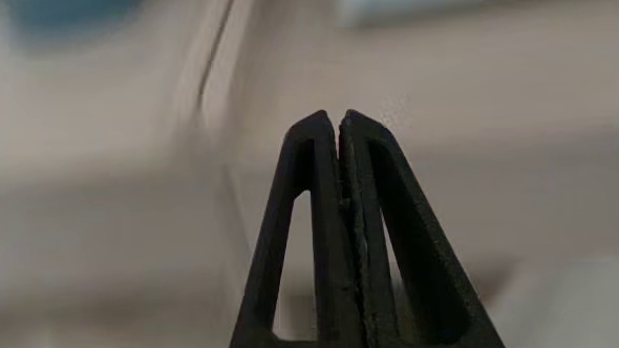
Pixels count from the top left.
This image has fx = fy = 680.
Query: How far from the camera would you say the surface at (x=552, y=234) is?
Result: Close to 39 cm.
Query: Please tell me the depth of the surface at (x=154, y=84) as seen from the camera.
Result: That's 44 cm.
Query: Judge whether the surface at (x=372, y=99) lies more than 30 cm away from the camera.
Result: yep
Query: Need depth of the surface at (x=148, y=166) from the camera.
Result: Its depth is about 37 cm.
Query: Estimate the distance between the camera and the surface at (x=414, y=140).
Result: 35 cm from the camera.
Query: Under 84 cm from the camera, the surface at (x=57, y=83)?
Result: yep
